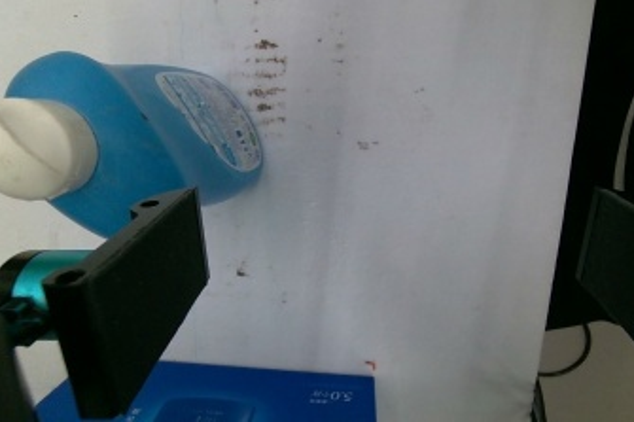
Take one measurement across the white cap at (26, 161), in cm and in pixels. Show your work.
True size: about 3.0 cm
Edges: (26, 101), (26, 197)
Size in pixels = 197 - 101 = 96 px
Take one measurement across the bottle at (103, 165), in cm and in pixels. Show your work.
True size: about 6.7 cm
Edges: (94, 232), (118, 67)
Size in pixels = sqrt((118 - 94)^2 + (232 - 67)^2) = 167 px
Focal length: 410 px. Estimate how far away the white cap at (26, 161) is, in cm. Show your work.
Distance from the camera = focal length * true size / size in pixels = 410 * 3.0 / 96 = 12.8 cm
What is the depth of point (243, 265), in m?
0.336
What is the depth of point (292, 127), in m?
0.317
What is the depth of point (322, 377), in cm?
34.8
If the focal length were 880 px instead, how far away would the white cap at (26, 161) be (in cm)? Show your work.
Distance from the camera = focal length * true size / size in pixels = 880 * 3.0 / 96 = 27.5 cm
